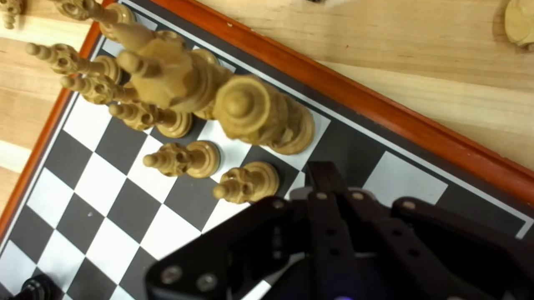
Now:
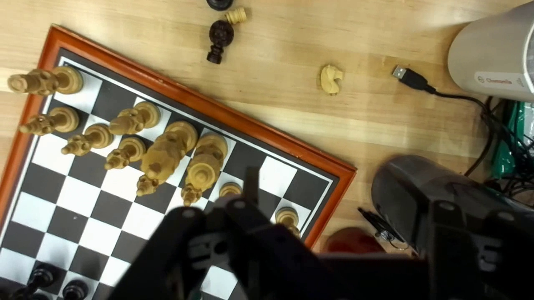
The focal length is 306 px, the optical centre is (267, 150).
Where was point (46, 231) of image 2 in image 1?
[56, 228]
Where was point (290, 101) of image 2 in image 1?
[436, 64]
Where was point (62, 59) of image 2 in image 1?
[120, 0]
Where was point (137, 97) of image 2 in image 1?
[195, 46]
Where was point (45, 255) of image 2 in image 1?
[47, 263]
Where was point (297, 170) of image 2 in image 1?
[448, 185]
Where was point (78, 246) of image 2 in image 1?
[84, 258]
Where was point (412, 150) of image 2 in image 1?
out of view
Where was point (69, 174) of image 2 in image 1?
[96, 150]
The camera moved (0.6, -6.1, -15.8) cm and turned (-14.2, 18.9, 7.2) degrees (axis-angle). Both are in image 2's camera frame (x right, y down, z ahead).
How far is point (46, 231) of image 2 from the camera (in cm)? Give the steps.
In image 1: (56, 228)
Lens distortion: small
Corrected for the turn = (56, 228) rotated by (14.2, -18.9, -7.2) degrees = (-114, 204)
Disparity in x = -114 - 46 = -160 px
Pixels from centre = -114 - 267 = -381 px
Depth = (focal length * move right - pixels from centre * move ahead) / disparity = (306 * 0.6 - (-381) * (-15.8)) / (-160) = (183.6 - 6019.8) / (-160) = -5836.2 / (-160) = 36.5 cm
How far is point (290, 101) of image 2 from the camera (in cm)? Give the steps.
In image 1: (436, 64)
Lens distortion: small
Corrected for the turn = (436, 64) rotated by (14.2, -18.9, -7.2) degrees = (316, -25)
Disparity in y = -25 - 101 = -126 px
Pixels from centre = -25 - 150 = -175 px
Depth = (focal length * move down - pixels from centre * move ahead) / disparity = (306 * (-6.1) - (-175) * (-15.8)) / (-126) = (-1866.6 - 2765) / (-126) = -4631.6 / (-126) = 36.8 cm
